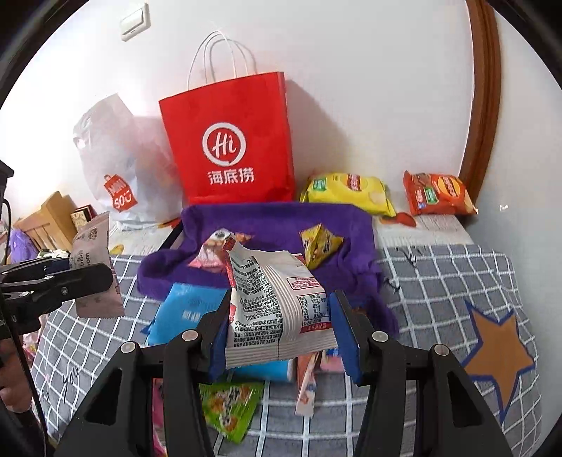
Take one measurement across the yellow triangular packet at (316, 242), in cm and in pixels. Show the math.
Physical size ≈ 5.1 cm
Endpoints: (306, 230), (328, 257)
Apparent size = √((328 - 306)² + (257 - 230)²) = 35 px
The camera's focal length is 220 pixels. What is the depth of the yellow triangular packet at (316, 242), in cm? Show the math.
Depth = focal length × physical size / apparent size = 220 × 5.1 / 35 = 32.1 cm
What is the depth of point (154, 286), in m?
0.268
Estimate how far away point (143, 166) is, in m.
0.357
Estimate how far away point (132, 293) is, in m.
0.293
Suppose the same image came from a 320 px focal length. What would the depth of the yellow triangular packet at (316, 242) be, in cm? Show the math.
Depth = focal length × physical size / apparent size = 320 × 5.1 / 35 = 46.6 cm
